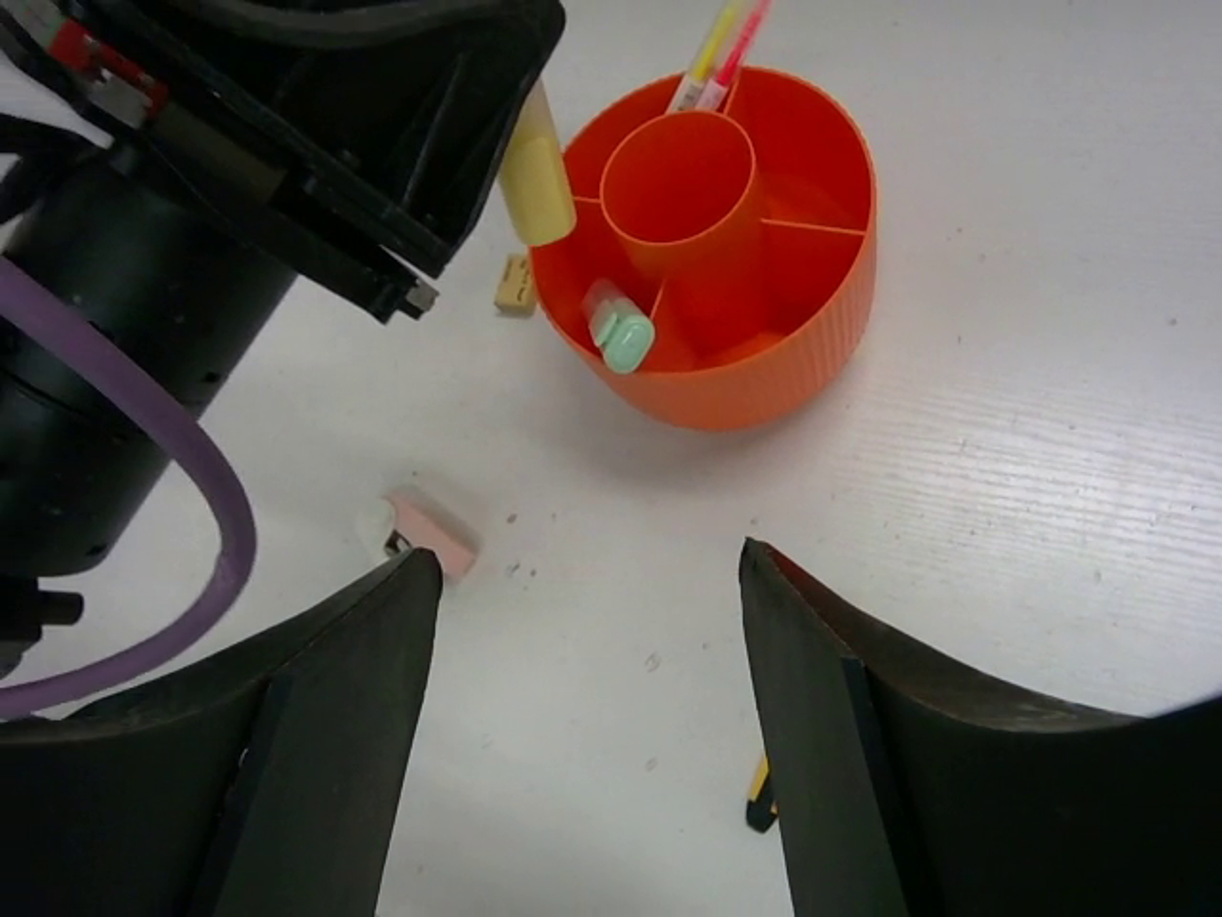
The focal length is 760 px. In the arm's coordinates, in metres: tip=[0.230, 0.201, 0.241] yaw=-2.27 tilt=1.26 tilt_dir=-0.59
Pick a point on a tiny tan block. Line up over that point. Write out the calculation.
Tiny tan block: pixel (516, 295)
Going straight down, the gripper lands at: (763, 669)
Offset right in the picture ≈ -0.121 m
Offset up in the picture ≈ 0.212 m
Picture right, in the arm's axes = (cos(yaw), sin(yaw)) = (cos(-2.27), sin(-2.27)) = (-0.644, -0.765)
Picture up, in the arm's axes = (-sin(yaw), cos(yaw)) = (0.765, -0.644)
Move = offset right · picture right + offset up · picture up = -0.121 · (-0.644, -0.765) + 0.212 · (0.765, -0.644) = (0.240, -0.044) m
Goal = tip + move = (0.230, 0.201) + (0.240, -0.044) = (0.470, 0.157) m
Length of the move = √(0.240² + (-0.044)²) = 0.244 m
Lined up to begin with (within 0.02 m)? 0.244 ≥ 0.02, so no
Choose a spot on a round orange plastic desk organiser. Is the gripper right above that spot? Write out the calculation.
Round orange plastic desk organiser: pixel (732, 220)
Going straight down, the gripper lands at: (763, 669)
Offset right in the picture ≈ 0.020 m (measured parallel to the ground, though from here the point appears left of the landing spot)
Offset up in the picture ≈ 0.150 m
Picture right, in the arm's axes = (cos(yaw), sin(yaw)) = (cos(-2.27), sin(-2.27)) = (-0.644, -0.765)
Picture up, in the arm's axes = (-sin(yaw), cos(yaw)) = (0.765, -0.644)
Move = offset right · picture right + offset up · picture up = 0.020 · (-0.644, -0.765) + 0.150 · (0.765, -0.644) = (0.102, -0.112) m
Goal = tip + move = (0.230, 0.201) + (0.102, -0.112) = (0.332, 0.089) m
Length of the move = √(0.102² + (-0.112)²) = 0.151 m
Lined up (within 0.02 m)? 0.151 ≥ 0.02, so no
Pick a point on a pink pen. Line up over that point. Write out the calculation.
Pink pen: pixel (715, 94)
Going straight down, the gripper lands at: (763, 669)
Offset right in the picture ≈ 0.015 m (measured parallel to the ground, though from here the point appears left of the landing spot)
Offset up in the picture ≈ 0.229 m
Picture right, in the arm's axes = (cos(yaw), sin(yaw)) = (cos(-2.27), sin(-2.27)) = (-0.644, -0.765)
Picture up, in the arm's axes = (-sin(yaw), cos(yaw)) = (0.765, -0.644)
Move = offset right · picture right + offset up · picture up = 0.015 · (-0.644, -0.765) + 0.229 · (0.765, -0.644) = (0.166, -0.159) m
Goal = tip + move = (0.230, 0.201) + (0.166, -0.159) = (0.396, 0.042) m
Length of the move = √(0.166² + (-0.159)²) = 0.230 m
Lined up to begin with (within 0.02 m)? 0.230 ≥ 0.02, so no
